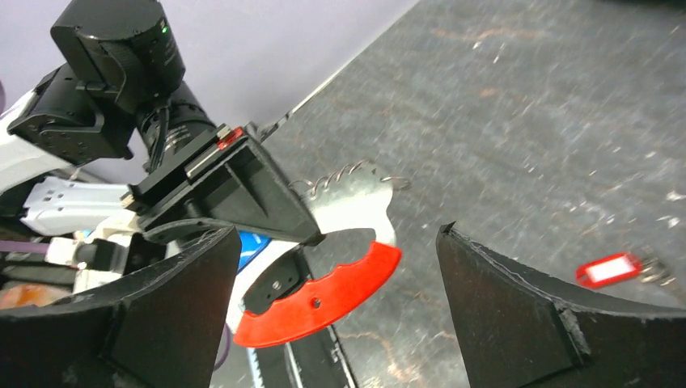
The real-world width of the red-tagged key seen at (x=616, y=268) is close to two centimetres.
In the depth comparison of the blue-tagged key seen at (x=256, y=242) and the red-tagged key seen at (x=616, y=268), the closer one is the blue-tagged key.
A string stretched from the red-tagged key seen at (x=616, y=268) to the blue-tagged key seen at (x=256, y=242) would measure thirty centimetres.
